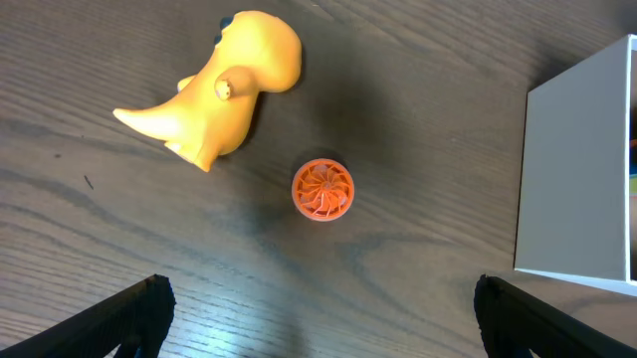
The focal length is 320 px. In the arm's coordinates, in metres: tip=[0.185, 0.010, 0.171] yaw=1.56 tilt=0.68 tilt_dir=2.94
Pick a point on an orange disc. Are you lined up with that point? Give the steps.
Orange disc: pixel (323, 183)
Spot straight below the gripper: (286, 262)
Offset right in the image ≈ 0.026 m
Offset up in the image ≈ 0.064 m
Image right, in the arm's axes = (cos(yaw), sin(yaw)) = (cos(1.56), sin(1.56)) = (0.011, 1.000)
Image up, in the arm's axes = (-sin(yaw), cos(yaw)) = (-1.000, 0.011)
Move = offset right × image right + offset up × image up = 0.026 × (0.011, 1.000) + 0.064 × (-1.000, 0.011) = (-0.064, 0.027) m
New position = tip + move = (0.185, 0.010) + (-0.064, 0.027) = (0.121, 0.037) m
Length of the move = √((-0.064)² + 0.027²) = 0.069 m
Lined up (within 0.02 m)? 0.069 ≥ 0.02, so no
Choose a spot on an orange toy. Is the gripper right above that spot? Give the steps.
Orange toy: pixel (200, 120)
Spot straight below the gripper: (286, 262)
Offset right in the image ≈ -0.066 m
Offset up in the image ≈ 0.098 m
Image right, in the arm's axes = (cos(yaw), sin(yaw)) = (cos(1.56), sin(1.56)) = (0.011, 1.000)
Image up, in the arm's axes = (-sin(yaw), cos(yaw)) = (-1.000, 0.011)
Move = offset right × image right + offset up × image up = -0.066 × (0.011, 1.000) + 0.098 × (-1.000, 0.011) = (-0.099, -0.065) m
New position = tip + move = (0.185, 0.010) + (-0.099, -0.065) = (0.086, -0.055) m
Length of the move = √((-0.099)² + (-0.065)²) = 0.118 m
Lined up (within 0.02 m)? 0.118 ≥ 0.02, so no
